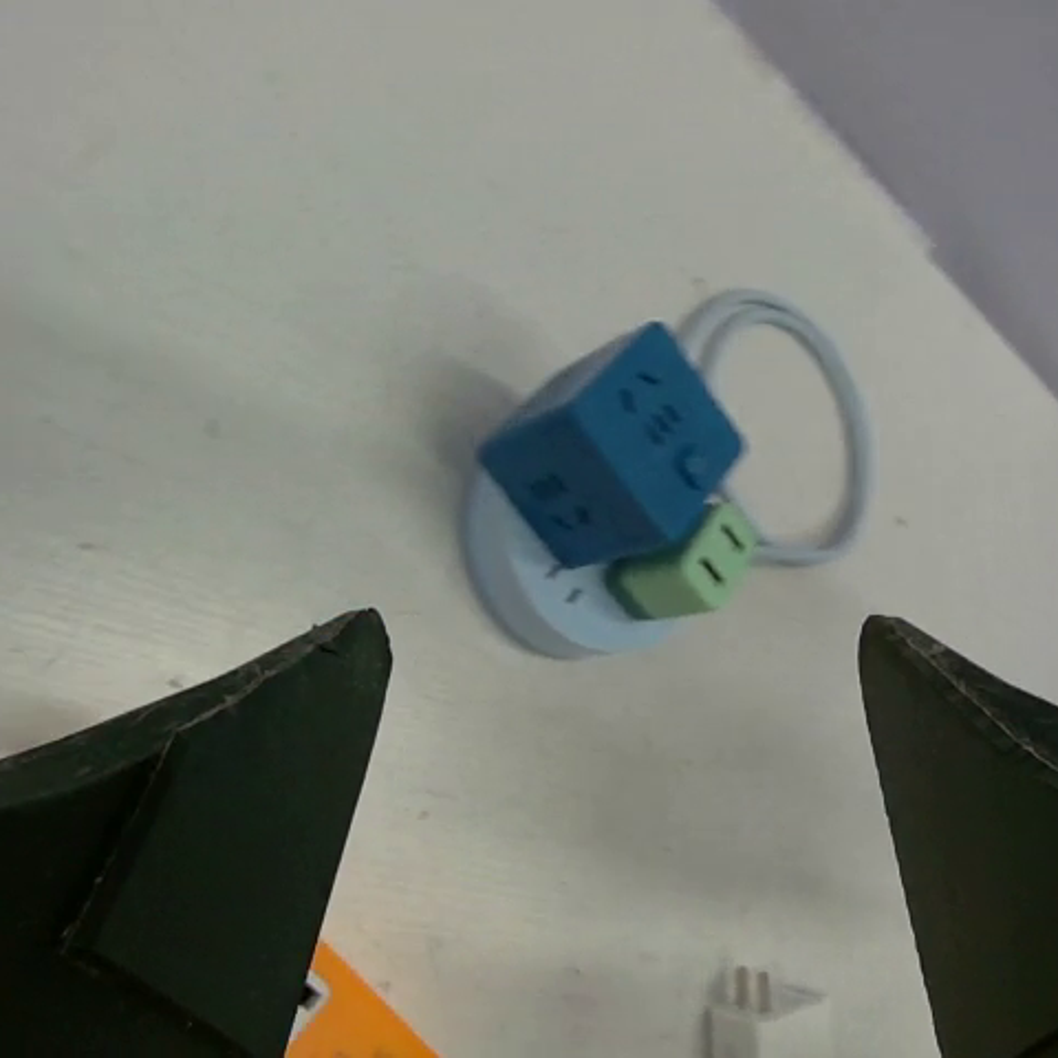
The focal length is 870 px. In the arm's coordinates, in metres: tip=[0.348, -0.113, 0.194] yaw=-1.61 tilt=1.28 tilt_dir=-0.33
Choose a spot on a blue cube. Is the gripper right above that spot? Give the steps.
Blue cube: at (611, 461)
Going straight down, the gripper lands at: (243, 698)
Error right in the image: about 0.070 m
Error up in the image: about 0.074 m
Image right, in the arm's axes = (cos(yaw), sin(yaw)) = (cos(-1.61), sin(-1.61)) = (-0.039, -0.999)
Image up, in the arm's axes = (-sin(yaw), cos(yaw)) = (0.999, -0.039)
Move = error right * image right + error up * image up = 0.070 * (-0.039, -0.999) + 0.074 * (0.999, -0.039) = (0.071, -0.073) m
Target = tip + move = (0.348, -0.113) + (0.071, -0.073) = (0.419, -0.186) m
Length of the move = sqrt(0.071^2 + (-0.073)^2) = 0.102 m
Lined up (within 0.02 m)? 0.102 >= 0.02, so no
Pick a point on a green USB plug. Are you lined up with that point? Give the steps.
Green USB plug: at (679, 583)
Going straight down, the gripper lands at: (243, 698)
Error right in the image: about 0.120 m
Error up in the image: about 0.046 m
Image right, in the arm's axes = (cos(yaw), sin(yaw)) = (cos(-1.61), sin(-1.61)) = (-0.039, -0.999)
Image up, in the arm's axes = (-sin(yaw), cos(yaw)) = (0.999, -0.039)
Move = error right * image right + error up * image up = 0.120 * (-0.039, -0.999) + 0.046 * (0.999, -0.039) = (0.041, -0.122) m
Target = tip + move = (0.348, -0.113) + (0.041, -0.122) = (0.389, -0.235) m
Length of the move = sqrt(0.041^2 + (-0.122)^2) = 0.129 m
Lined up (within 0.02 m)? 0.129 >= 0.02, so no
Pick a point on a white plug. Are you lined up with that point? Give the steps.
White plug: at (768, 1019)
Going straight down, the gripper lands at: (243, 698)
Error right in the image: about 0.219 m
Error up in the image: about -0.122 m
Image right, in the arm's axes = (cos(yaw), sin(yaw)) = (cos(-1.61), sin(-1.61)) = (-0.039, -0.999)
Image up, in the arm's axes = (-sin(yaw), cos(yaw)) = (0.999, -0.039)
Move = error right * image right + error up * image up = 0.219 * (-0.039, -0.999) + (-0.122) * (0.999, -0.039) = (-0.130, -0.214) m
Target = tip + move = (0.348, -0.113) + (-0.130, -0.214) = (0.218, -0.327) m
Length of the move = sqrt((-0.130)^2 + (-0.214)^2) = 0.250 m
Lined up (within 0.02 m)? 0.250 >= 0.02, so no
